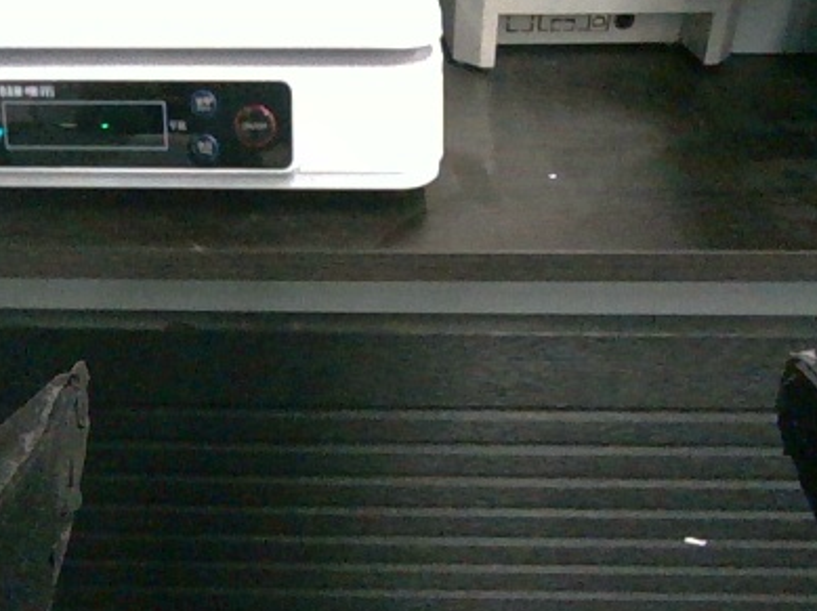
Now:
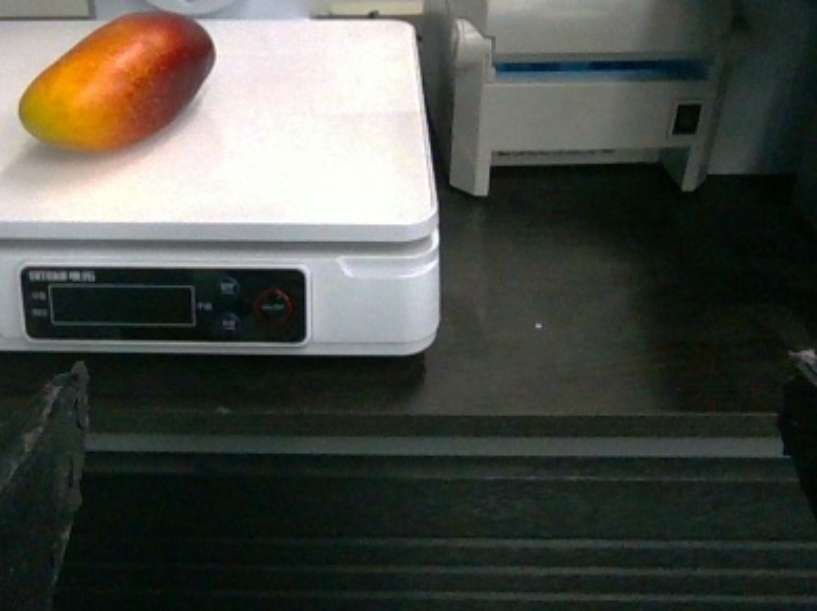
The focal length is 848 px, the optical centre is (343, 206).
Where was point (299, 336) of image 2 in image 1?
[285, 161]
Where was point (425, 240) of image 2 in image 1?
[424, 49]
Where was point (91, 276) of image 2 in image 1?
[49, 91]
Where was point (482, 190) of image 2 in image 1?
[488, 60]
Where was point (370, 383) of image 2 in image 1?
[365, 225]
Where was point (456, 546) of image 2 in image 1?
[461, 419]
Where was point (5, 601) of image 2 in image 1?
on the gripper
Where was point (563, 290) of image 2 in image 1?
[579, 148]
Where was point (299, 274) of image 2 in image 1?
[283, 86]
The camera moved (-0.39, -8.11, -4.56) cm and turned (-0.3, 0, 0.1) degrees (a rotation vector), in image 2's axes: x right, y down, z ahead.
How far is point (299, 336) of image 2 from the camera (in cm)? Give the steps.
Match in image 1: (285, 161)
Lens distortion: small
With the camera's turn undone = (285, 161) rotated by (0.3, 0, -0.1) degrees = (285, 157)
Parallax in y = 157 - 336 = -179 px
Pixels from centre = 157 - 206 = -49 px
Depth = (focal length * move down - pixels from centre * move ahead) / parallax = (848 * (-8.11) - (-49) * (-4.56)) / (-179) = (-6877.28 - 223.44) / (-179) = -7100.72 / (-179) = 39.7 cm
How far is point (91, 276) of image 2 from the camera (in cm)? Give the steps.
Match in image 1: (49, 91)
Lens distortion: small
With the camera's turn undone = (49, 91) rotated by (0.3, 0, -0.1) degrees = (49, 87)
Parallax in y = 87 - 276 = -189 px
Pixels from centre = 87 - 206 = -119 px
Depth = (focal length * move down - pixels from centre * move ahead) / parallax = (848 * (-8.11) - (-119) * (-4.56)) / (-189) = (-6877.28 - 542.64) / (-189) = -7419.92 / (-189) = 39.3 cm
